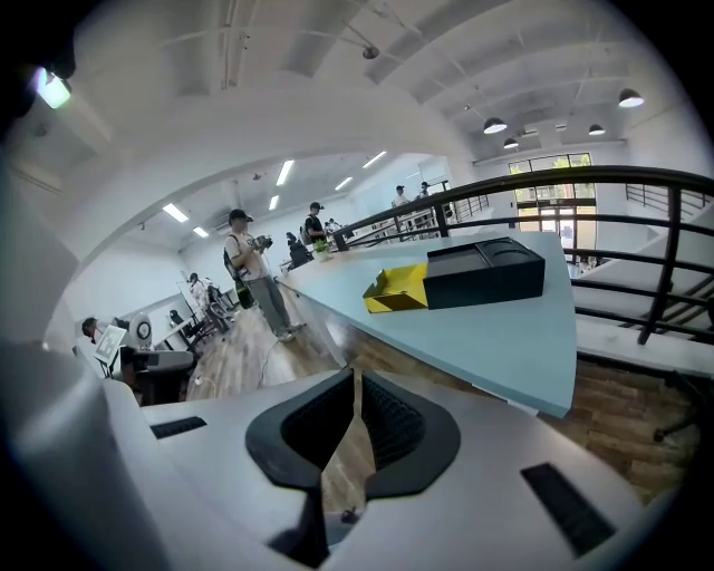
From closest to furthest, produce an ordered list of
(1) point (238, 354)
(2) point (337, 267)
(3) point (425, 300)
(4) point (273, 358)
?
1. (3) point (425, 300)
2. (2) point (337, 267)
3. (4) point (273, 358)
4. (1) point (238, 354)

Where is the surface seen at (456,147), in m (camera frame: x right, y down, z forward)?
(2.902, -3.989, 3.609)

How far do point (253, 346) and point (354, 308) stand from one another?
248.8cm

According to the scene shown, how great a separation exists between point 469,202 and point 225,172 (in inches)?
223.17

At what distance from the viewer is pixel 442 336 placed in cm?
28.0

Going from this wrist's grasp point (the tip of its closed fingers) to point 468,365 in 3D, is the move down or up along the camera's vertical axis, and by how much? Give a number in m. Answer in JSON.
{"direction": "down", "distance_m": 0.063}

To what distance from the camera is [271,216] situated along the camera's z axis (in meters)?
4.661

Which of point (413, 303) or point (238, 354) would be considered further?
point (238, 354)

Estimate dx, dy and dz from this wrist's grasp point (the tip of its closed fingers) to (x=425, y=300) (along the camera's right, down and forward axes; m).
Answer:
(0.166, -0.020, 0.262)

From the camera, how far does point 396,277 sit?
1.786 ft

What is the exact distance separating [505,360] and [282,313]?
226.4 cm

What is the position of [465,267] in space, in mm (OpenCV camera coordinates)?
(235, -41, 323)

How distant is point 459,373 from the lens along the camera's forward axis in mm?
215

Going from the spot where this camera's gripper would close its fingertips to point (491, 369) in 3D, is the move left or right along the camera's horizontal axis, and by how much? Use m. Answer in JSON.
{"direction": "right", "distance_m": 0.195}

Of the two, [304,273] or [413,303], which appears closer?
[413,303]

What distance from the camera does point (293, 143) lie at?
1.707 metres

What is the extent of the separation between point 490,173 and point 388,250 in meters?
5.913

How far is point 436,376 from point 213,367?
299.2 cm

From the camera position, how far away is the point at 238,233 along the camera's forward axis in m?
1.676

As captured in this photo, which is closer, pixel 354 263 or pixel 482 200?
pixel 354 263

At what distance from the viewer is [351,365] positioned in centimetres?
128.2

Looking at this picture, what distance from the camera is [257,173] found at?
3009 millimetres

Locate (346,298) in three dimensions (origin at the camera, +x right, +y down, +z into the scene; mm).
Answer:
(-35, 44, 612)

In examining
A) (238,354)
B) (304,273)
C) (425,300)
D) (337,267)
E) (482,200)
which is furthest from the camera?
(482,200)

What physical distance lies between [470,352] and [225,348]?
11.635ft

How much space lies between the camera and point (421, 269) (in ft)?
1.642

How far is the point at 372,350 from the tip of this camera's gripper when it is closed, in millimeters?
1359
